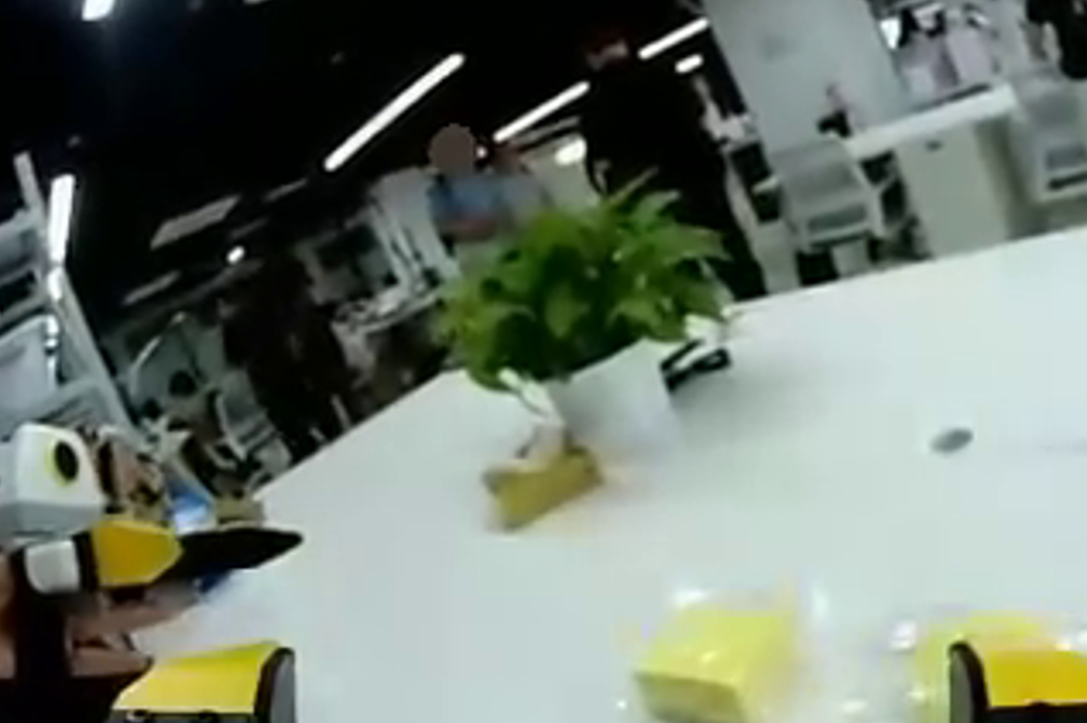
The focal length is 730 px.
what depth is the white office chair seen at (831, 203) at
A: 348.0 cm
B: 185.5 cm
A
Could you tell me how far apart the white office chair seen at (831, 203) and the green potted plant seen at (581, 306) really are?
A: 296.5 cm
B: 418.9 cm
A
